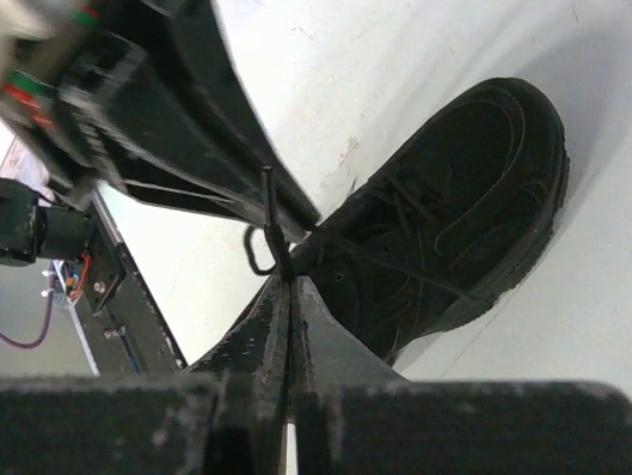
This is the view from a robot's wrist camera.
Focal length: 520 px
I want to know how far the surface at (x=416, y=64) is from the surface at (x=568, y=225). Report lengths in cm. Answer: 16.2 centimeters
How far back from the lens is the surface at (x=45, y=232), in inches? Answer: 22.7 inches
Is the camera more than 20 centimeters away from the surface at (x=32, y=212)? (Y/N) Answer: Y
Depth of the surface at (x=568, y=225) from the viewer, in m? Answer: 0.315 meters
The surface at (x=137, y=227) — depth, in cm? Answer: 58.0 centimeters
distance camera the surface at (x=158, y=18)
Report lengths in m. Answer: 0.141 meters
